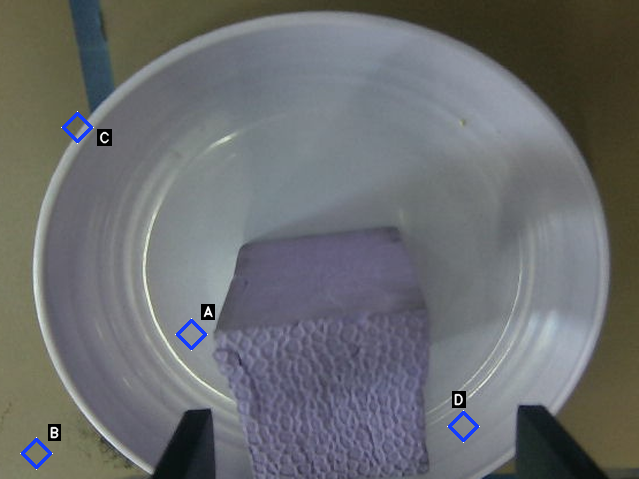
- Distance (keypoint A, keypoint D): 11.9 cm
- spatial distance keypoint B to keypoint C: 15.5 cm
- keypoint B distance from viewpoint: 24.5 cm
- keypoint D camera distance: 22.4 cm
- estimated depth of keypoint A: 21.6 cm
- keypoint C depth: 18.8 cm
